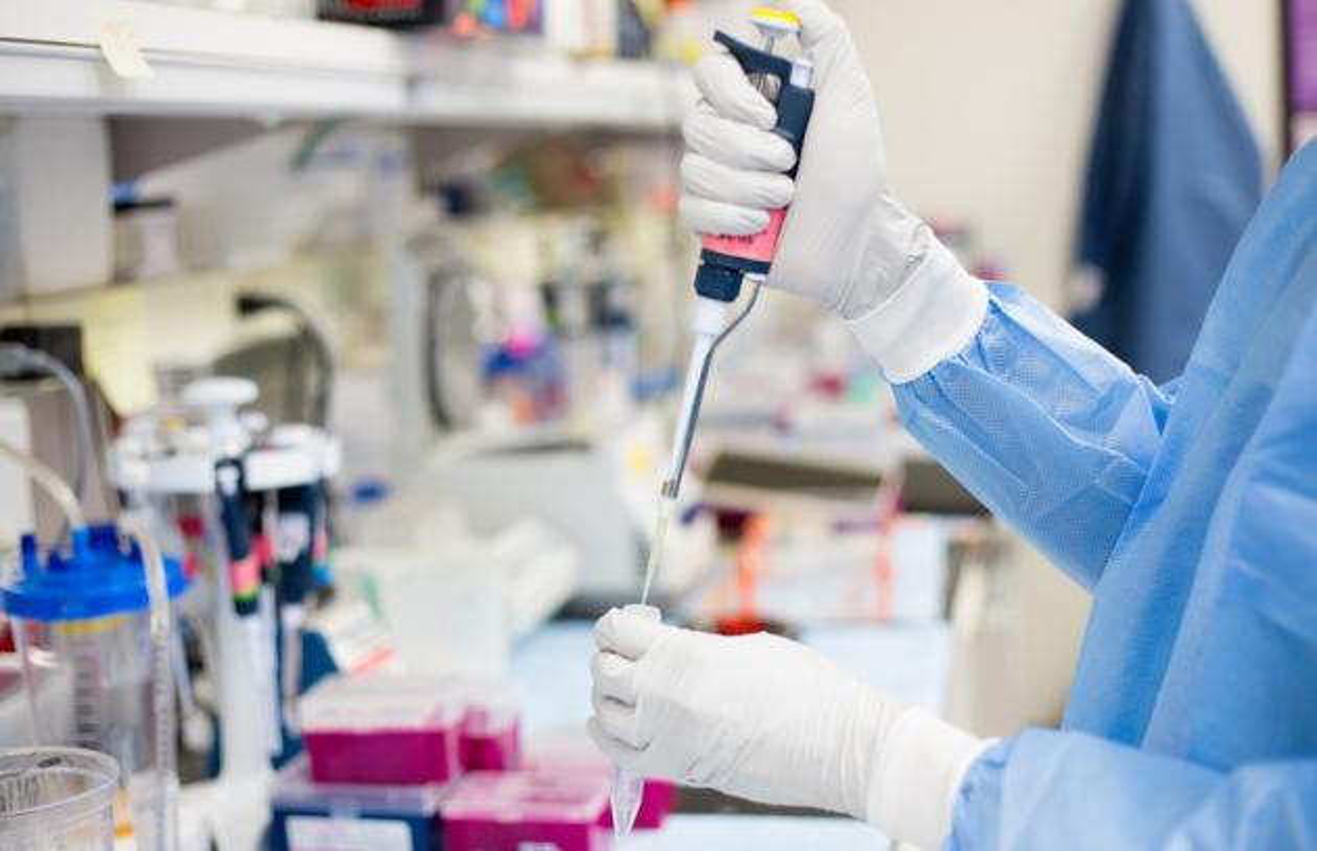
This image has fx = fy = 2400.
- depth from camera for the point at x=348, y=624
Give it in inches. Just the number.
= 51.7
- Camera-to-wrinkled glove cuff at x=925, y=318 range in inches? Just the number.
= 46.0
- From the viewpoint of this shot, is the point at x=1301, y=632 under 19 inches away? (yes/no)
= no
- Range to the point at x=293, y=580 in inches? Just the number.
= 48.2
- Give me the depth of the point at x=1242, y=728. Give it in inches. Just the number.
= 37.0
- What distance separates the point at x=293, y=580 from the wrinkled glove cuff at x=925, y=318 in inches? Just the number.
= 13.6
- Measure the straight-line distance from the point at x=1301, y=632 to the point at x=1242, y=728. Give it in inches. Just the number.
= 1.9
